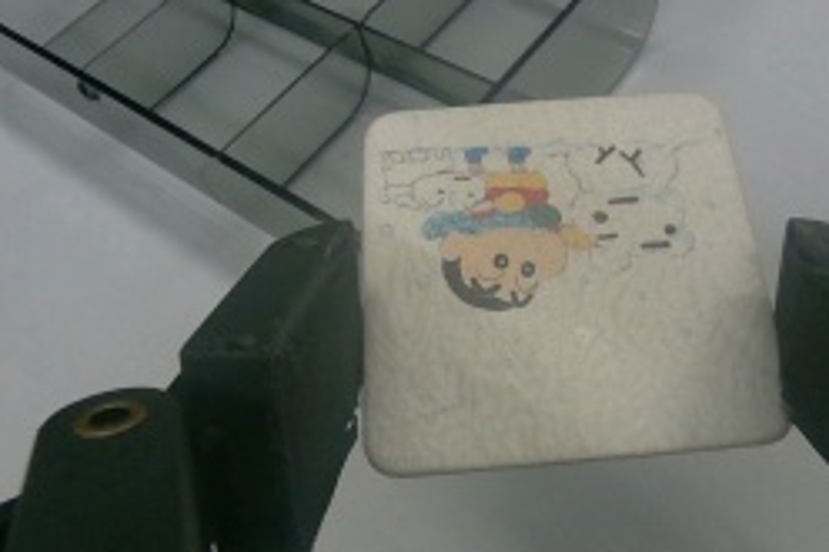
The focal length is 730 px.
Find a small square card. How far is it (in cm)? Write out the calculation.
Location: (563, 296)
Opposite edges: (365, 296), (755, 264)
Size in the image = sqrt((755 - 365)^2 + (296 - 264)^2) = 391 px
Real size ≈ 5.2 cm
Distance = focal length * real size / size in the image = 730 * 5.2 / 391 = 9.7 cm
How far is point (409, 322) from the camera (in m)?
0.095
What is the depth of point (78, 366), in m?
0.183
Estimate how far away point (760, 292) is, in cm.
9.5
